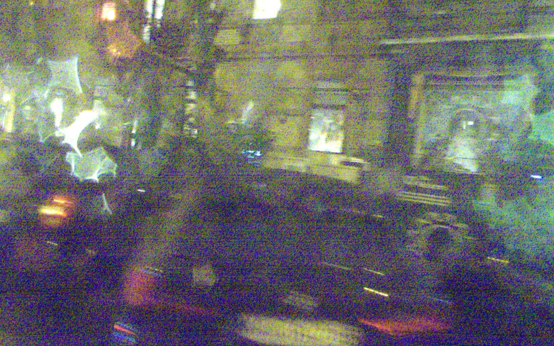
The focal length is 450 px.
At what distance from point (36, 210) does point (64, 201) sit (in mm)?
255

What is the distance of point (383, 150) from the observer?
11.5 m

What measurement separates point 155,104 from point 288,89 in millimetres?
3917

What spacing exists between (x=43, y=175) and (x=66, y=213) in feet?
1.37

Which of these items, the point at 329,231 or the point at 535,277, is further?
the point at 535,277

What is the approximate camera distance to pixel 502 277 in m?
3.30

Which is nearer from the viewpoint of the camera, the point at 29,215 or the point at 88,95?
the point at 29,215

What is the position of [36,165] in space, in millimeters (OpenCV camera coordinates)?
(-2148, -60, 3943)

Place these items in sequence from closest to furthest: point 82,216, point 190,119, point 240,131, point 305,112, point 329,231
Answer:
point 329,231, point 82,216, point 240,131, point 190,119, point 305,112

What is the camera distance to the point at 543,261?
315 centimetres

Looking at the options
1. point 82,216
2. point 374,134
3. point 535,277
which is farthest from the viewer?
point 374,134

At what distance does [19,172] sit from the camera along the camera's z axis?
396 centimetres

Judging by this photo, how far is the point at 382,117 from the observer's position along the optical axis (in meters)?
11.6

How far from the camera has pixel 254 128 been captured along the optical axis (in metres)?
10.5

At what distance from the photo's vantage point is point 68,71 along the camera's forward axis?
17855 millimetres

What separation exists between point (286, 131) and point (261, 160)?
4.55m

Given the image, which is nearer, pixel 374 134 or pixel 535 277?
pixel 535 277

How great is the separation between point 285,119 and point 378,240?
10.8m

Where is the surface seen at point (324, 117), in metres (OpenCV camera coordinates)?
(1.85, -2.08, 17.58)

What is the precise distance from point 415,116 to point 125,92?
34.2 feet

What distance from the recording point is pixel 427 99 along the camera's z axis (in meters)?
11.5

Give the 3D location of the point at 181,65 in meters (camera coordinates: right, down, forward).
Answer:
(-2.26, -2.44, 10.51)

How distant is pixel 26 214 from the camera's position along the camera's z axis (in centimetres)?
379
